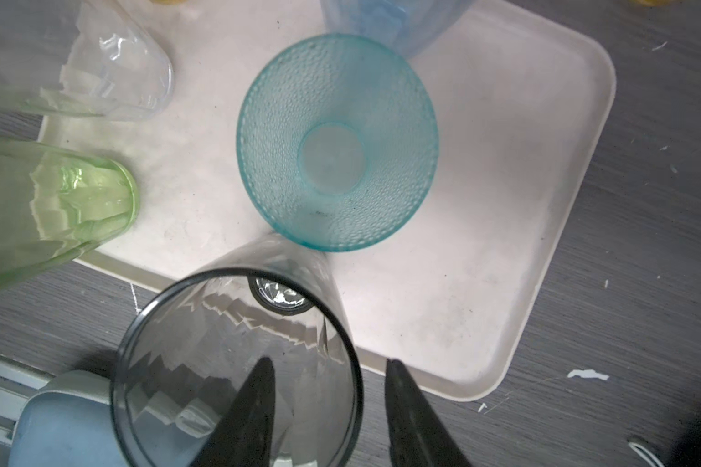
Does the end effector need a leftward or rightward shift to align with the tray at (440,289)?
The tray at (440,289)? right.

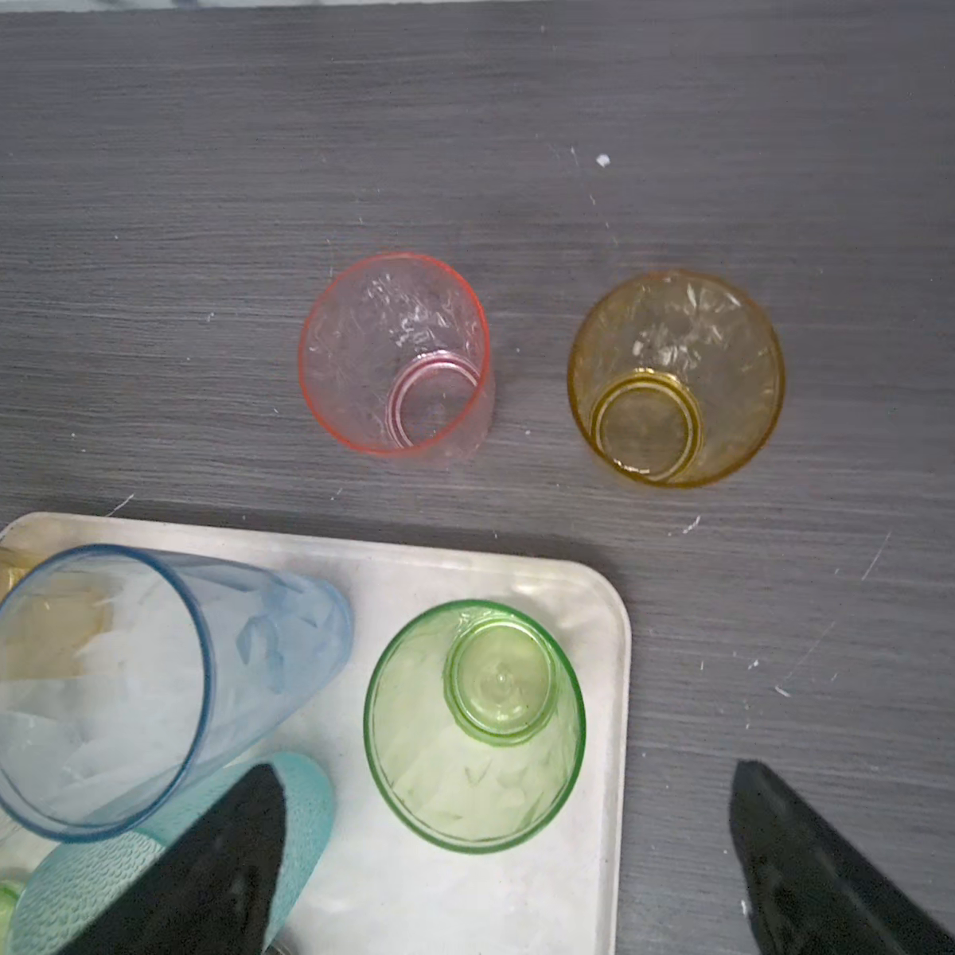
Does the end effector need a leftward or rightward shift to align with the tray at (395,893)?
The tray at (395,893)? left.

